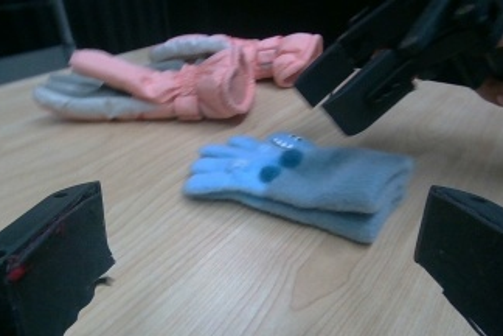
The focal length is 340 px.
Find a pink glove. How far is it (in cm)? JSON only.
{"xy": [208, 89], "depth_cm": 28.8}
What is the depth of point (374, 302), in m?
0.15
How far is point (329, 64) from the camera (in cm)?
22.7
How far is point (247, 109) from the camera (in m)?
0.32
